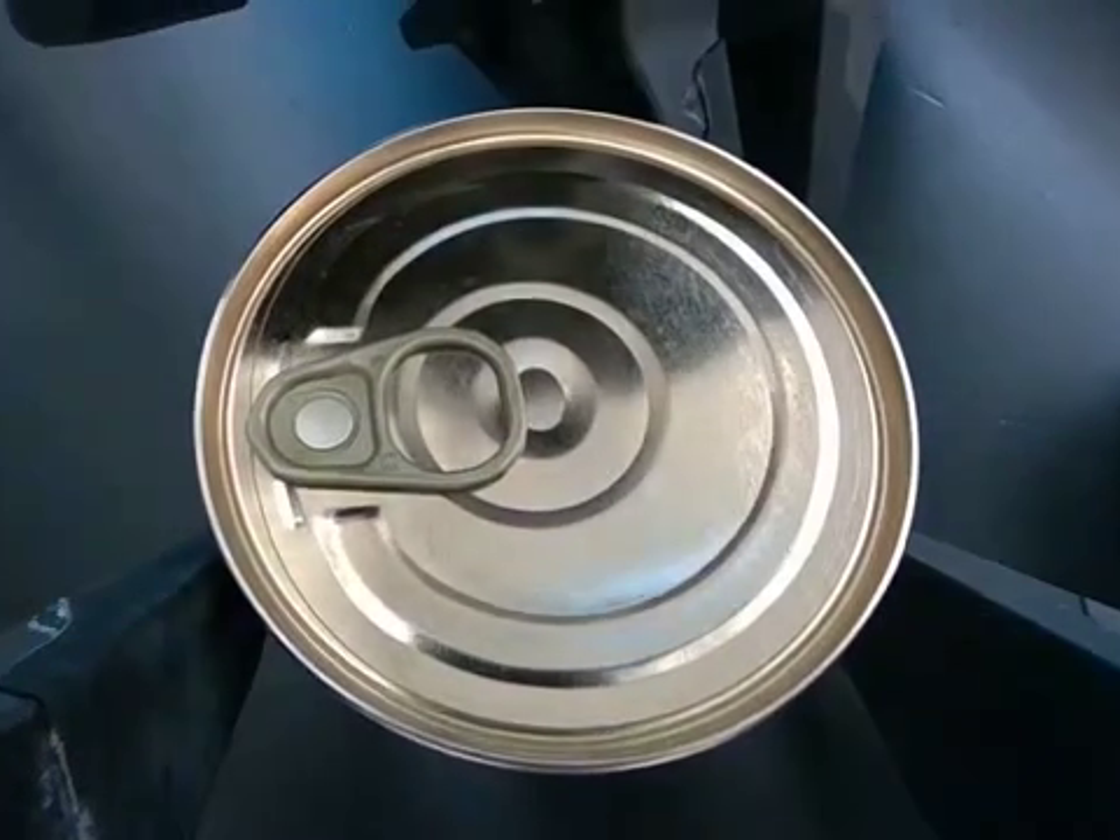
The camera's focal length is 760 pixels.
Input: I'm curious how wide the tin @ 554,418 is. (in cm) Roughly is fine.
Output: 8 cm.
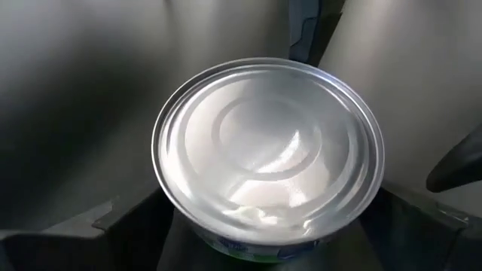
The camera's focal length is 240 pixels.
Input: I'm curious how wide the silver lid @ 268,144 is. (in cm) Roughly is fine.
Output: 8 cm.
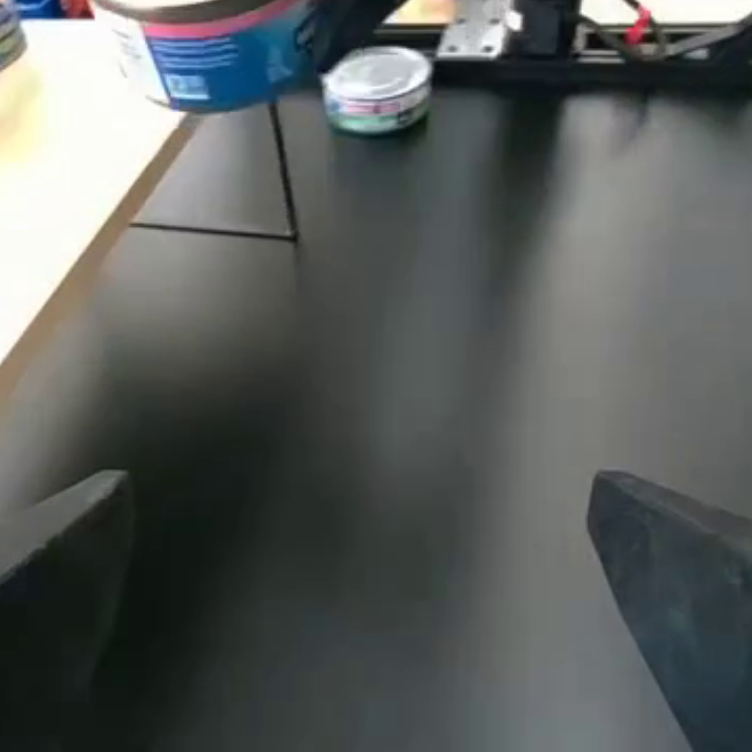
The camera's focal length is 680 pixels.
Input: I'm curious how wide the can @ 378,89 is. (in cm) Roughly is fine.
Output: 8 cm.
